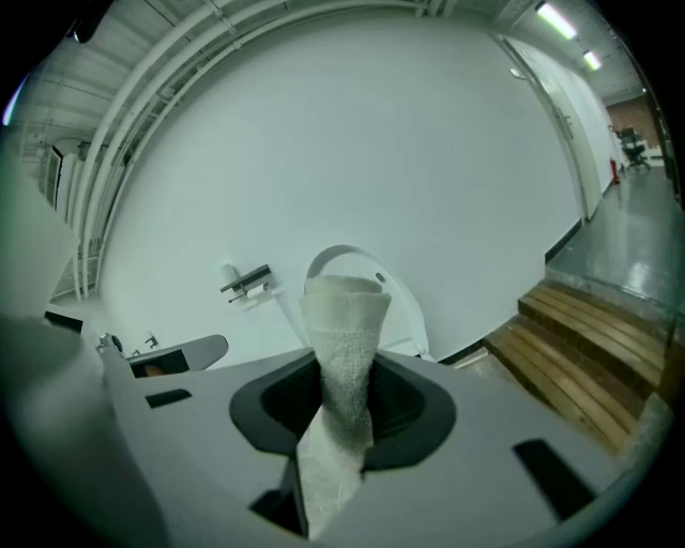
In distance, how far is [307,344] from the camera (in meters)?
0.88

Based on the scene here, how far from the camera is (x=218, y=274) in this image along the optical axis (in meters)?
0.72

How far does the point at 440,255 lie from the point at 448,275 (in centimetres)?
12.1

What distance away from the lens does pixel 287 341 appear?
82.3cm

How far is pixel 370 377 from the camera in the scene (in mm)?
89

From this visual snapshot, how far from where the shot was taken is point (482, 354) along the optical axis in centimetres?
78.7

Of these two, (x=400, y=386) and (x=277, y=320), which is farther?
(x=277, y=320)

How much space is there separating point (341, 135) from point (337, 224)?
431mm

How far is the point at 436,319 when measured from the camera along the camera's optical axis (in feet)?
2.63

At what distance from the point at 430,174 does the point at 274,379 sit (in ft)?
2.92

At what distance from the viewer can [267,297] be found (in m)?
0.76

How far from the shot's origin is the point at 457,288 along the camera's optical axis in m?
0.76

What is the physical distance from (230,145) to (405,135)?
35.90 inches

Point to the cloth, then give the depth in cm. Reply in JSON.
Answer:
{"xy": [344, 320], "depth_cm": 8.7}

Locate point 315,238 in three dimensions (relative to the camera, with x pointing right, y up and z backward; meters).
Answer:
(-0.130, 0.161, -0.739)

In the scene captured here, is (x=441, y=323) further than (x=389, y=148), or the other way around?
(x=441, y=323)

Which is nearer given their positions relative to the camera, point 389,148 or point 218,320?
point 389,148

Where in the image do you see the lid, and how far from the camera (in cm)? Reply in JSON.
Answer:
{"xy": [402, 295], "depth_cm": 60.2}

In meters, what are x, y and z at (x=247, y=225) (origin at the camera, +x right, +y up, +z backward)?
(-0.487, 0.242, -0.742)
